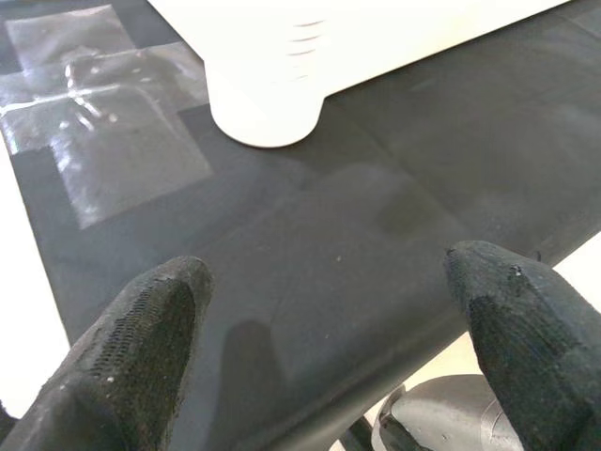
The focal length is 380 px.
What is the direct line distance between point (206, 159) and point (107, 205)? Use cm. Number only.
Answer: 5.7
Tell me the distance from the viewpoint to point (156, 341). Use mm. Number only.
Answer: 68
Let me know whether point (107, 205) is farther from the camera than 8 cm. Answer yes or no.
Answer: Yes.
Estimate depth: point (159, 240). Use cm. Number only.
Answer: 18.0
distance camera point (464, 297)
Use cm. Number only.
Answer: 8.7
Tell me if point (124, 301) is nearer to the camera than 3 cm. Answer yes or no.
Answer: No.
